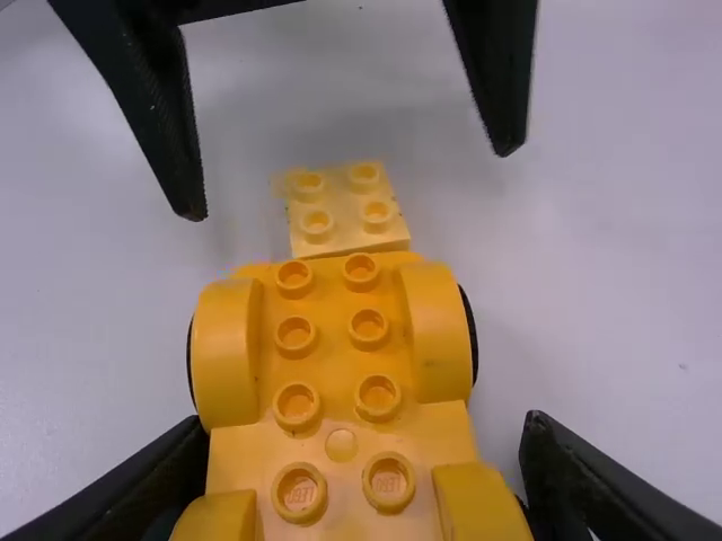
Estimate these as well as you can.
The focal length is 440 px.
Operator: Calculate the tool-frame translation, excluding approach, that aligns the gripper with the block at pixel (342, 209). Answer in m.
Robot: Left 0.007 meters and up 0.035 meters.
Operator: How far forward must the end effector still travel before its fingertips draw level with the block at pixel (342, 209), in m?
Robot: 0.051 meters.
